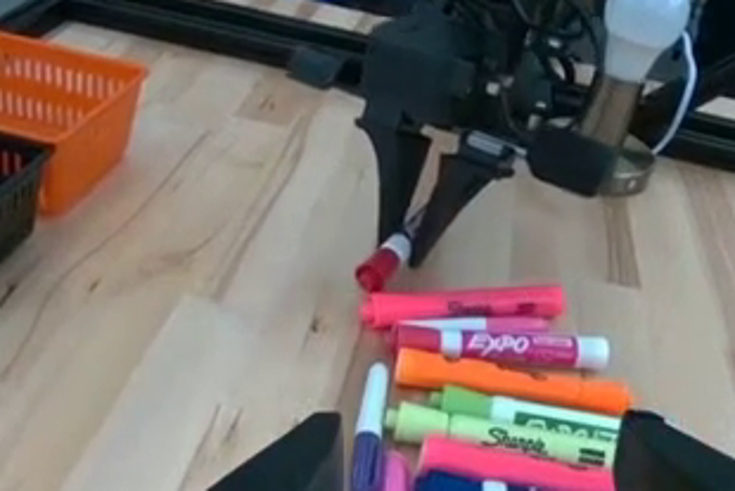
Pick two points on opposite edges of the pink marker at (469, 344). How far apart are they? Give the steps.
Actual span ≈ 11.7 cm
Edge pixels: (394, 339), (607, 355)
Span in the image = sqrt((607 - 394)^2 + (355 - 339)^2) = 214 px
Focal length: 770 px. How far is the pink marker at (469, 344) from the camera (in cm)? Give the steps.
Depth = focal length * actual span / span in the image = 770 * 11.7 / 214 = 42.1 cm
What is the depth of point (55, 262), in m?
0.415
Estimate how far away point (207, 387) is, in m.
0.364
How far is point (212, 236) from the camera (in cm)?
45.9
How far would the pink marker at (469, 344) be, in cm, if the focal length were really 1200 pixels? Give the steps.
Depth = focal length * actual span / span in the image = 1200 * 11.7 / 214 = 65.6 cm
